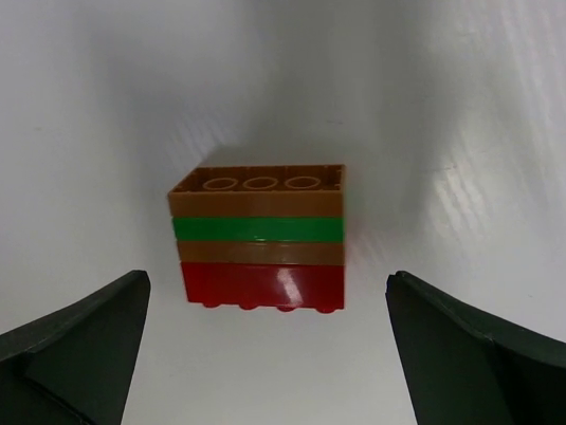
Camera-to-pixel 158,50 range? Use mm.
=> roughly 157 mm
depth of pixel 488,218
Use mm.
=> roughly 164 mm
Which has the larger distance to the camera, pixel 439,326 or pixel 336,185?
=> pixel 336,185
